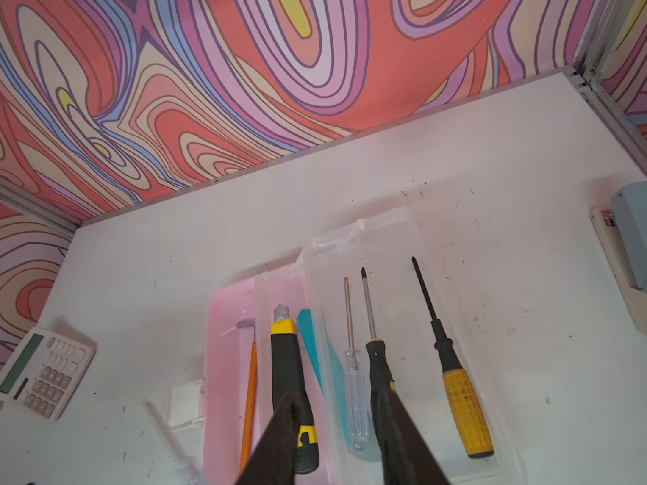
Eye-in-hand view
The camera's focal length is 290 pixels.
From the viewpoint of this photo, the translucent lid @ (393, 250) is thirty centimetres away.
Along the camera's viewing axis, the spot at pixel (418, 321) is twenty-six centimetres out.
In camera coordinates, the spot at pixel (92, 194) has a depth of seventy-three centimetres.
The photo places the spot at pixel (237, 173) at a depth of sixty-seven centimetres.
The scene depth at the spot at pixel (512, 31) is forty-six centimetres.
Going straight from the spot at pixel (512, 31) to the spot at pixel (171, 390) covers seventy-two centimetres.
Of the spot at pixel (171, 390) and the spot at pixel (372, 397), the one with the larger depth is the spot at pixel (171, 390).
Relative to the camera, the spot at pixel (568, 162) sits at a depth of forty centimetres.
